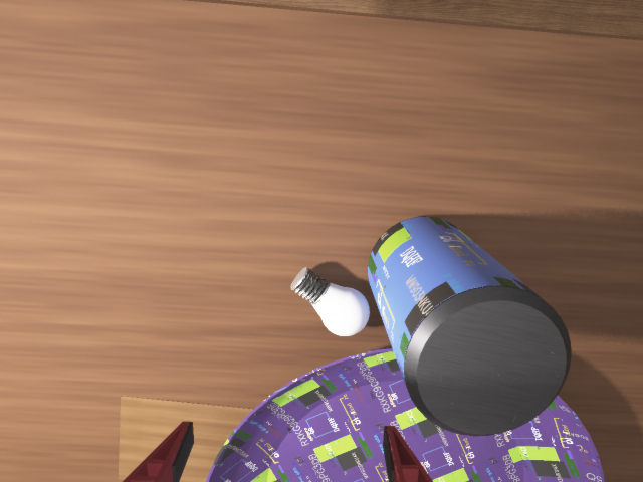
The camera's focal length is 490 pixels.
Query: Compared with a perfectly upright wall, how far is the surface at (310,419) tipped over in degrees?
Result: 89
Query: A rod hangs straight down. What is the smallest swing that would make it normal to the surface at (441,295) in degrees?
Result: 90
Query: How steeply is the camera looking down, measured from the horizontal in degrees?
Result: 74
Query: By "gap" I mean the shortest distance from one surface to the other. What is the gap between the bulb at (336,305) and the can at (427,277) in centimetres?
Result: 0.5
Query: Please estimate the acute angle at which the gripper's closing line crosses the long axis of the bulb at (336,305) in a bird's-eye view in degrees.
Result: 38
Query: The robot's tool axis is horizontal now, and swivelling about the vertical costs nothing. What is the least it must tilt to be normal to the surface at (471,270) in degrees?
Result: 0
